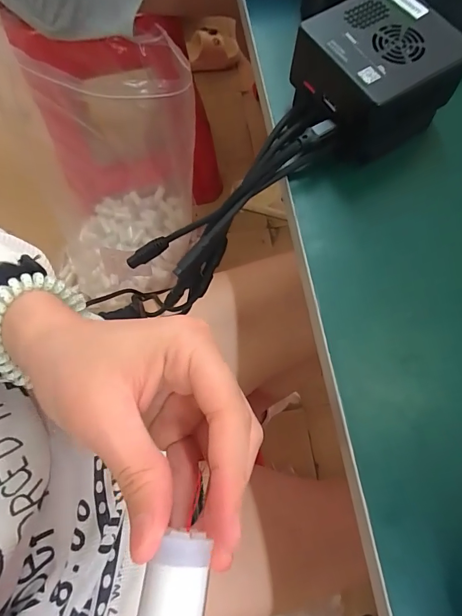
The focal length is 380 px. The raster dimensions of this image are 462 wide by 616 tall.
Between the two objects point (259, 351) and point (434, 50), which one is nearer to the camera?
point (434, 50)

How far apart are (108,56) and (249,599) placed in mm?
848

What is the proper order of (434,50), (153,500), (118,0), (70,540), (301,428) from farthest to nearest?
1. (301,428)
2. (118,0)
3. (70,540)
4. (434,50)
5. (153,500)

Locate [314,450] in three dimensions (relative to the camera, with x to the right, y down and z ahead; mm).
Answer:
(189, 321, 830)

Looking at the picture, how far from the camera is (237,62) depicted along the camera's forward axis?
4.189 ft

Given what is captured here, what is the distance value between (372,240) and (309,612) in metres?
0.708

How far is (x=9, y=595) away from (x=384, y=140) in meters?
0.368

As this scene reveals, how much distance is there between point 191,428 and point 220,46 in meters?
1.416

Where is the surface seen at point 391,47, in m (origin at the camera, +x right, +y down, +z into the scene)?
(0.092, -0.148, 0.222)

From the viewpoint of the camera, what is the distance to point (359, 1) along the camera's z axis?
234 millimetres

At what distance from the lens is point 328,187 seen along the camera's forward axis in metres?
0.273

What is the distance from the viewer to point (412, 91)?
8.45 inches

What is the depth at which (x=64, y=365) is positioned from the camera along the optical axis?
15.3cm

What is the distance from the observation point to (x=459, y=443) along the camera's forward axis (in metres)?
0.302

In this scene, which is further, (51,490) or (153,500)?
(51,490)

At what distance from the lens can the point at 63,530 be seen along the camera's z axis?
10.24 inches

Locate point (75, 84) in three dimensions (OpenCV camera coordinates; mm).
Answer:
(-204, -293, 530)

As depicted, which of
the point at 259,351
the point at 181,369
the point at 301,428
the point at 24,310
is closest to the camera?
the point at 181,369

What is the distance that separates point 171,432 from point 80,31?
0.749 meters

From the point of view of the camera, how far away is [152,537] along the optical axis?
0.119 meters

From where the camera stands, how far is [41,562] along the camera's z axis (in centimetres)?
25.1

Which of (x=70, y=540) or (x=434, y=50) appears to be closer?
(x=434, y=50)

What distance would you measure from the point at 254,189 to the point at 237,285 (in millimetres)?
184
